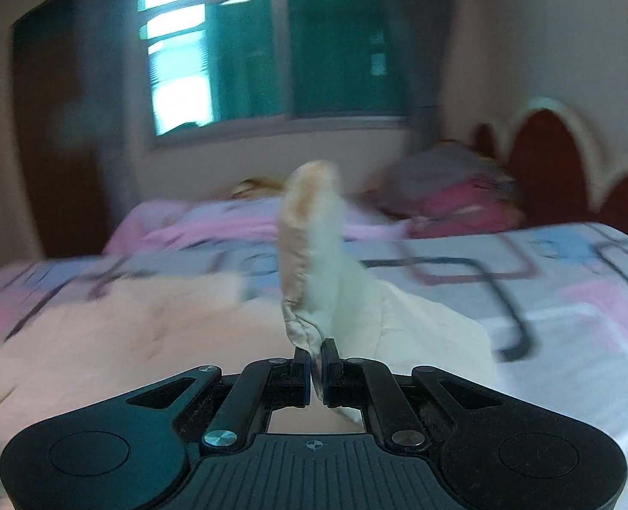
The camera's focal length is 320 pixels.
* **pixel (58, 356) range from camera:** 0.31 metres
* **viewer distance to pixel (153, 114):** 1.63 metres
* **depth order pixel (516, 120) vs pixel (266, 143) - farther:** pixel (266, 143)
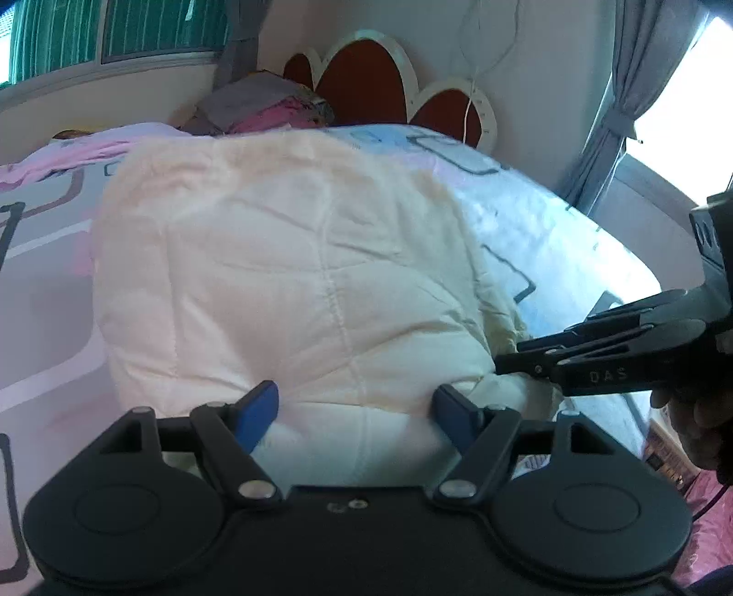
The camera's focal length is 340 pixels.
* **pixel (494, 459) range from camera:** 0.07 metres
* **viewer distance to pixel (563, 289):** 0.43 metres
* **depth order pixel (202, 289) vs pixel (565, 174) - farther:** pixel (565, 174)
